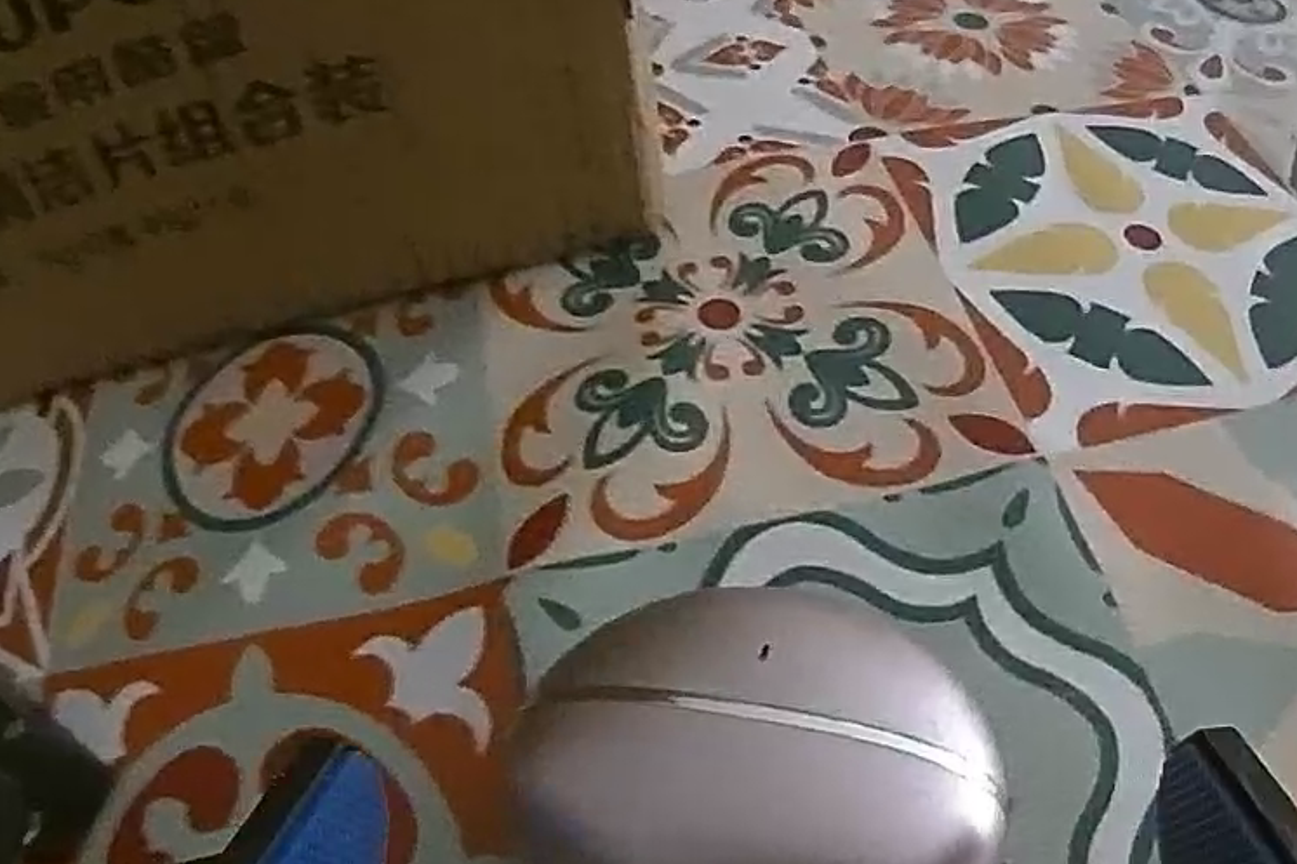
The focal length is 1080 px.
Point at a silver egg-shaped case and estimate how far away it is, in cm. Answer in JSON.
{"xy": [762, 804], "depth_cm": 11.6}
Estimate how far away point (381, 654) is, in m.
0.162
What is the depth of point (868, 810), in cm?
11.6
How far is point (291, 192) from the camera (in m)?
0.184
